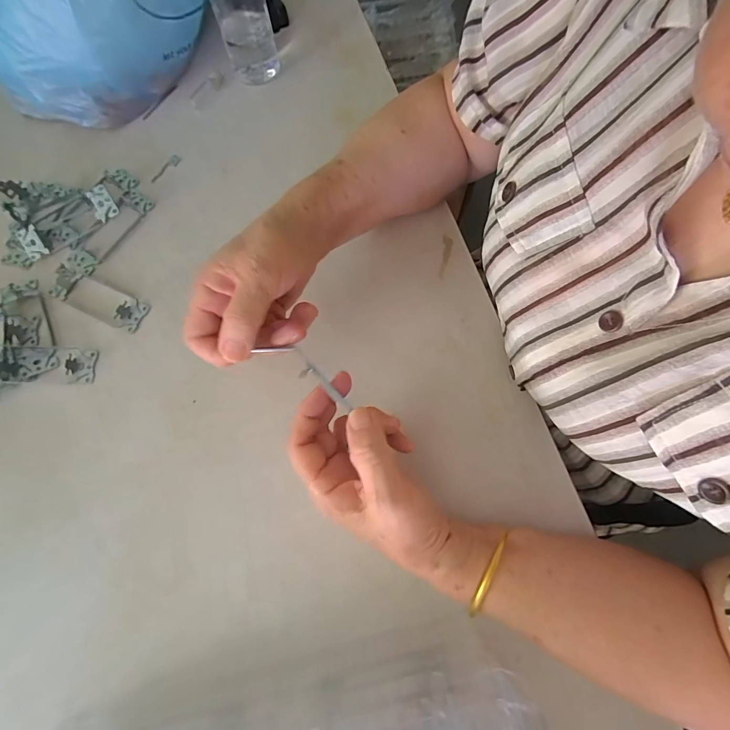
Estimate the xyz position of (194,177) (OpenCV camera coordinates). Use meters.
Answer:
(-0.195, -0.214, 0.417)

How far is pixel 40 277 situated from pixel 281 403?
11.62 inches

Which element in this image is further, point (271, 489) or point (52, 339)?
point (52, 339)

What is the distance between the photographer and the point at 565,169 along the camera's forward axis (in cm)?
21.9

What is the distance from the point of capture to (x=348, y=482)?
253mm

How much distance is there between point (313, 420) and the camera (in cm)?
26.6

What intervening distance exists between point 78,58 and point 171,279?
245 millimetres

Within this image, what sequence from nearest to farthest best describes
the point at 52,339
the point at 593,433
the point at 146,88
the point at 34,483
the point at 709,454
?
the point at 709,454 → the point at 593,433 → the point at 34,483 → the point at 52,339 → the point at 146,88

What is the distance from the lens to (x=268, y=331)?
0.280 meters

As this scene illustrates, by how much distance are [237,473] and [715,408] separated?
330mm

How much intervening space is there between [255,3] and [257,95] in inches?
4.35

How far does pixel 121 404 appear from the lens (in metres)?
0.346

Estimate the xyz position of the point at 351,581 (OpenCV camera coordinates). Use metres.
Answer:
(-0.012, 0.185, 0.312)

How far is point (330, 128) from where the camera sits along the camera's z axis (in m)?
0.443

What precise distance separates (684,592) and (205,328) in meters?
0.386

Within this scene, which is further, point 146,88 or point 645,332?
point 146,88

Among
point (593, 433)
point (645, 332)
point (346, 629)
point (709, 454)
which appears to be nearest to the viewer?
point (709, 454)

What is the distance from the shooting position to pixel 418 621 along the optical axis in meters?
0.301

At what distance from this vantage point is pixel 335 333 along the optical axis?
0.349m

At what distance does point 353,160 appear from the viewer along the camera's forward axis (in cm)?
31.0

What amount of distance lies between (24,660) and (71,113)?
0.532 meters

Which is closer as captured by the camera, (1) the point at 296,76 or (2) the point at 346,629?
(2) the point at 346,629

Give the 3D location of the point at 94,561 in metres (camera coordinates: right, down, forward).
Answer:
(-0.231, 0.168, 0.312)
